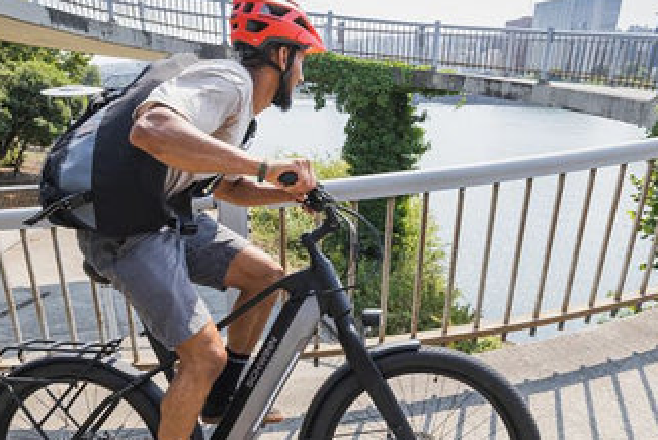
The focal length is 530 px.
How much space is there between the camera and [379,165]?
1884cm

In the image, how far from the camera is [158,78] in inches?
66.8

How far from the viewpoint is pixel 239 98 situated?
1664 millimetres

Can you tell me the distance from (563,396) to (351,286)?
1.69 m

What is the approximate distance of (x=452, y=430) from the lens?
7.79ft

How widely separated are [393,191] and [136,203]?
1.43 m

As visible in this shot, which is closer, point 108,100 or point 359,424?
point 108,100

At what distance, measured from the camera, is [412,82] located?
57.3 ft

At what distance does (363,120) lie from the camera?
60.6ft

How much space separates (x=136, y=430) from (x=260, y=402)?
47.9 inches

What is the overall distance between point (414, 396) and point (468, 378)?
0.19m

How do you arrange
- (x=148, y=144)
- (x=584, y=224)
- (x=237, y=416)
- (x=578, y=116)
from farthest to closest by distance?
1. (x=578, y=116)
2. (x=584, y=224)
3. (x=237, y=416)
4. (x=148, y=144)

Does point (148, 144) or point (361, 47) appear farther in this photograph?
point (361, 47)

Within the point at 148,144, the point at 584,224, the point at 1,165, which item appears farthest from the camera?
the point at 1,165

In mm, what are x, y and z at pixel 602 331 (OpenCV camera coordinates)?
(1737, 726, 3393)

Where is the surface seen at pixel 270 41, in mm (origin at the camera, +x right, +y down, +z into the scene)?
(-198, -568, 1804)

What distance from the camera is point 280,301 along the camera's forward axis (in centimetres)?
186

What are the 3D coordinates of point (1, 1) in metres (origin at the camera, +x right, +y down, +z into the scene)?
(-6.13, -4.00, 10.14)

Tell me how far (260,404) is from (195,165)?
0.85m

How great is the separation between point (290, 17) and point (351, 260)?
824 mm

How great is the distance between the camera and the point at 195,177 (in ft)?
5.89

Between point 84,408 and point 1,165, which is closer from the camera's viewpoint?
point 84,408

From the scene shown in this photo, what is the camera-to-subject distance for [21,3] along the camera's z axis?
1083cm
